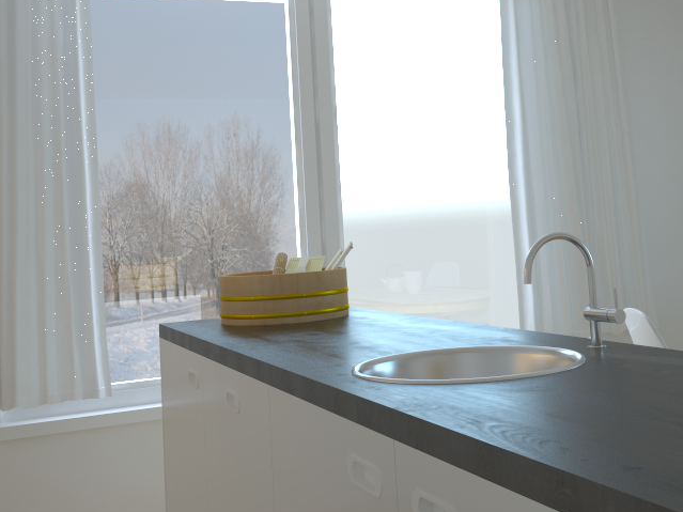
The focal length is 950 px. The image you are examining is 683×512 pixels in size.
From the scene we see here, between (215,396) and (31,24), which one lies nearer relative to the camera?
(215,396)

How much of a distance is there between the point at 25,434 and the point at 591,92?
3.00 m

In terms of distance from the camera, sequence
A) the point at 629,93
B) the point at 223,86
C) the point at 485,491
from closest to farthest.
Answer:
the point at 485,491 → the point at 223,86 → the point at 629,93

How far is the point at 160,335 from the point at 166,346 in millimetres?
89

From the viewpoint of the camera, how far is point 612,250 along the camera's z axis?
15.3 ft

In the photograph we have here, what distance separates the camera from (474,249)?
15.2ft

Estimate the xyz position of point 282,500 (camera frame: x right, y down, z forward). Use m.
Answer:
(-0.10, 0.44, 1.81)

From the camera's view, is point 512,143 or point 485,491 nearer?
point 485,491

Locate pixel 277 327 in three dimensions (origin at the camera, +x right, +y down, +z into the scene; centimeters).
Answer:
(-17, 19, 258)

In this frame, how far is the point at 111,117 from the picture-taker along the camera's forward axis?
4028 mm

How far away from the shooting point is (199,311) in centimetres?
416

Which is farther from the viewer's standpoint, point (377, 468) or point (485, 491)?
point (377, 468)

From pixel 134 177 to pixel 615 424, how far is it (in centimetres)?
324

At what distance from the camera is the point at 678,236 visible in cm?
494

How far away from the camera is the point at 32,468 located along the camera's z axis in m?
3.85

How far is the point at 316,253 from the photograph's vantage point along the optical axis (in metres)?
4.31

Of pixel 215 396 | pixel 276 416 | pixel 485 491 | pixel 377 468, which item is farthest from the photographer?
pixel 215 396

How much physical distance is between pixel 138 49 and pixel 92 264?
0.94 metres

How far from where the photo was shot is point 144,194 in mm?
4076

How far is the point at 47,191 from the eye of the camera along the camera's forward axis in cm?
376

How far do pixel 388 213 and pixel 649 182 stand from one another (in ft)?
4.83

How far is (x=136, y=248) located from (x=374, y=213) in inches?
43.0

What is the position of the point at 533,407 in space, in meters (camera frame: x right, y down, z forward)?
(0.25, 0.19, 1.22)
